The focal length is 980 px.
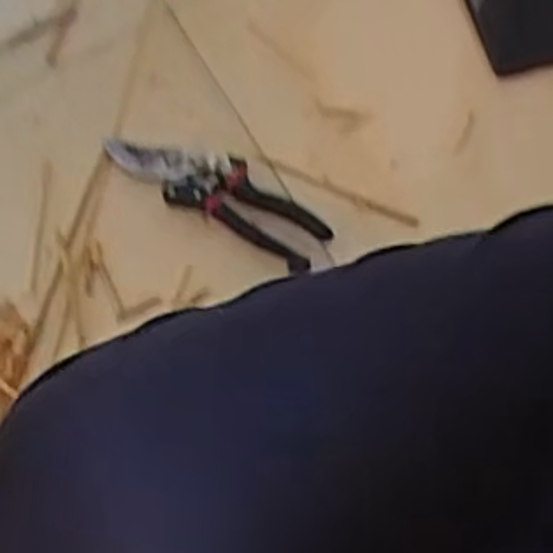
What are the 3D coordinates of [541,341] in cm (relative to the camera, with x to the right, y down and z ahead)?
(9.1, 2.2, 33.5)

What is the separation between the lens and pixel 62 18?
0.867m

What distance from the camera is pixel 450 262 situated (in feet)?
1.166

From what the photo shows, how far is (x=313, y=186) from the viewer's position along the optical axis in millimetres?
830

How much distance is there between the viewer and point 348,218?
2.692 ft

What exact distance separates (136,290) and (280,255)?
0.392ft

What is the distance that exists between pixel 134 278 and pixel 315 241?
14.8cm

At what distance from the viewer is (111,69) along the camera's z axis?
86.7 centimetres

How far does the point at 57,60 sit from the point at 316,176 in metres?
0.247

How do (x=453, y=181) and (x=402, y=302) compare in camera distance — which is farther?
(x=453, y=181)

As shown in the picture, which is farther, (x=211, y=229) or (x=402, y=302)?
(x=211, y=229)

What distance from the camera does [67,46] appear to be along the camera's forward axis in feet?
2.827

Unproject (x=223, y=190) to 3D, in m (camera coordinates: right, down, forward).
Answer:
(-0.043, -0.071, 0.816)

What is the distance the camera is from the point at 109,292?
792 mm

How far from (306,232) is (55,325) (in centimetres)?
21.1

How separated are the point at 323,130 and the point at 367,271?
50.6 cm

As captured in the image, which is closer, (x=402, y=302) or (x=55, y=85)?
(x=402, y=302)

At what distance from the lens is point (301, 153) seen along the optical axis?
0.838m

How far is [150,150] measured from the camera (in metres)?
0.829

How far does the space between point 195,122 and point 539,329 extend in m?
0.562

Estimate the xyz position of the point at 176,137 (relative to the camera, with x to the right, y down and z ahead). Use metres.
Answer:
(-0.086, -0.119, 0.852)
